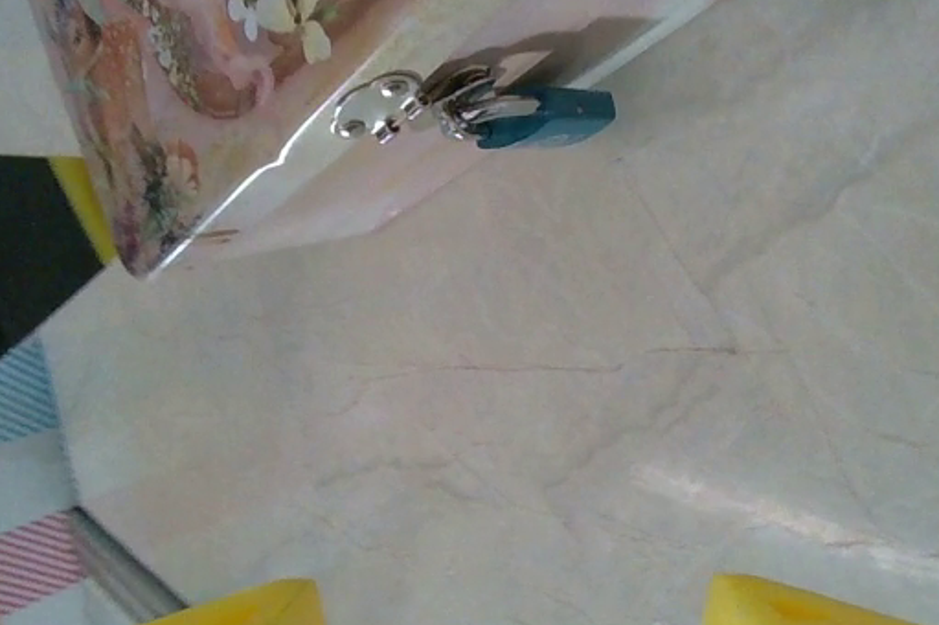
Operator: need to line up on the flowered tin lid, how much each way
(Unit: centimeters) Roughly is fine.
Robot: 6 centimetres to the left, 7 centimetres up
Operator: Compute the distance along the gripper's forward axis from the finger tips to the flowered tin lid. (Unit: centimeters) Roughly is fine.
Robot: approximately 10 centimetres
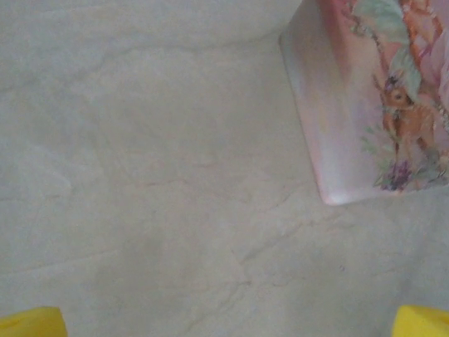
Operator: need to line up on the pink pictured tin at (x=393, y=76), how much each way
(Unit: centimeters) Roughly is fine.
Robot: 12 centimetres to the right, 5 centimetres up
Operator: Compute the distance along the gripper's forward axis from the finger tips to the pink pictured tin. (Unit: centimeters) Roughly is fine.
Robot: approximately 17 centimetres
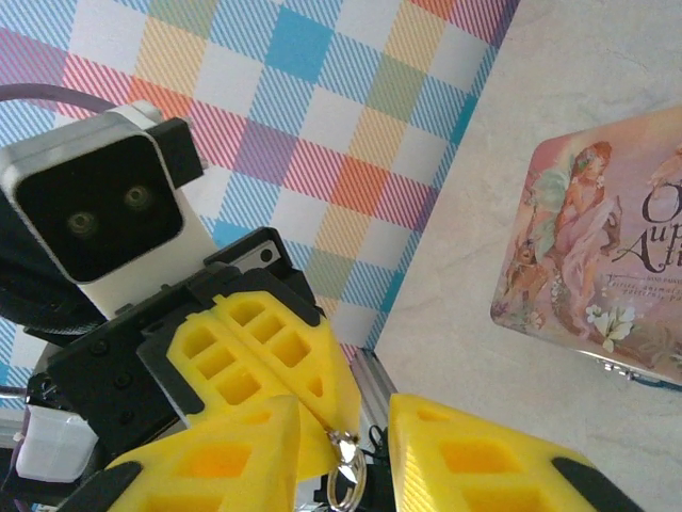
Operator: Compute the distance along the gripper's forward axis from the finger tips to the flowered tin lid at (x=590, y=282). (Unit: centimeters) Roughly is fine.
Robot: approximately 20 centimetres
